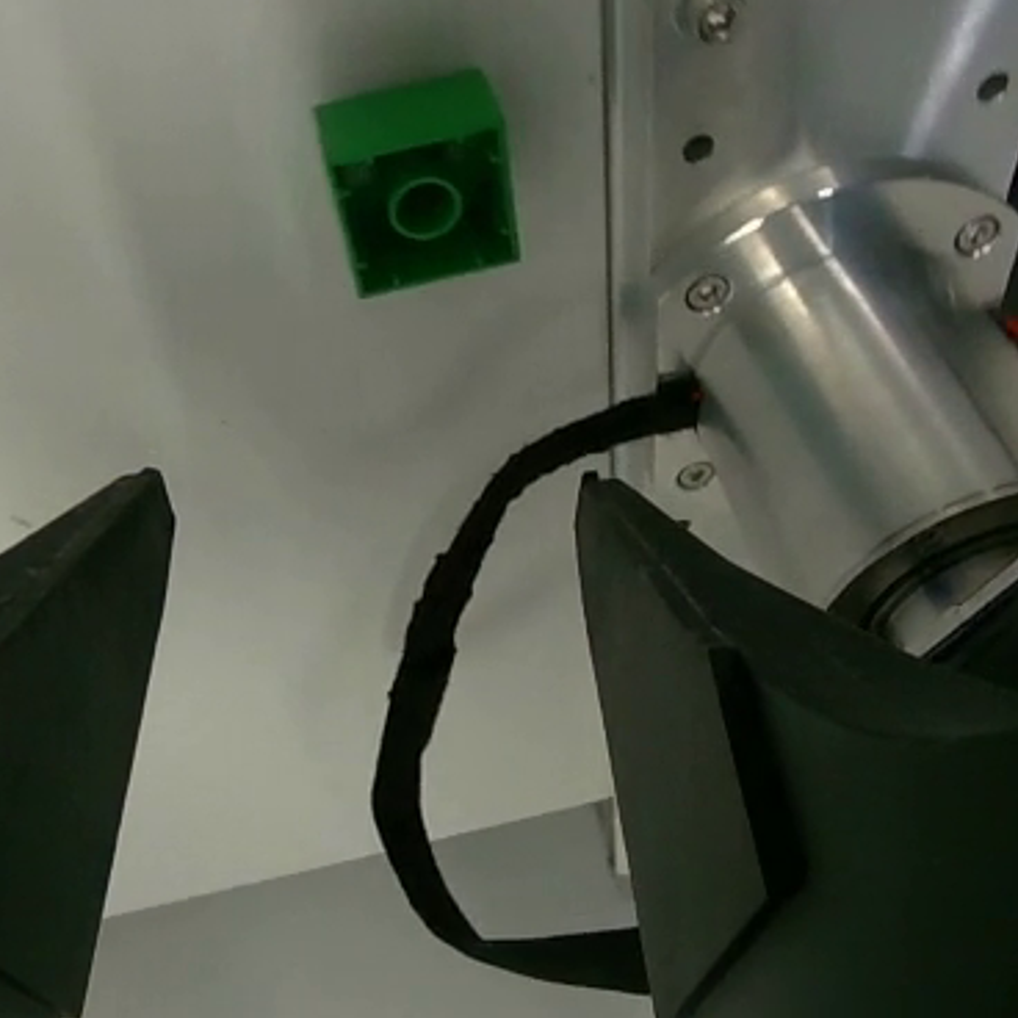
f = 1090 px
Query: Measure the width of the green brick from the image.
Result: 3.1 centimetres or so.
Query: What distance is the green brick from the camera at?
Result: Approximately 19.3 centimetres.
